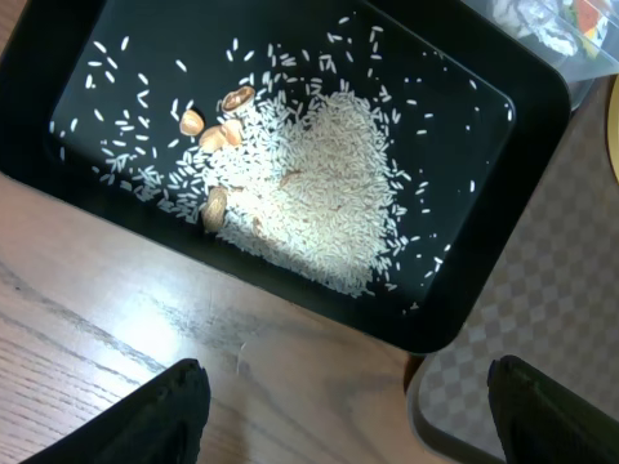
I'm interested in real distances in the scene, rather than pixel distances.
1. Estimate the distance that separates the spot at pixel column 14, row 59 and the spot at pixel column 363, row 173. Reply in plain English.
approx 18.3 centimetres
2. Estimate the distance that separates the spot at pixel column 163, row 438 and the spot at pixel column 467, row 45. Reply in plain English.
approx 25.6 centimetres
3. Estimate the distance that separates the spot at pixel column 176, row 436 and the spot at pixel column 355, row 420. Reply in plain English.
approx 24.0 centimetres
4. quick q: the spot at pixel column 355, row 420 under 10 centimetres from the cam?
No.
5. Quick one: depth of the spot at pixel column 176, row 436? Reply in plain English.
Roughly 8.2 centimetres.
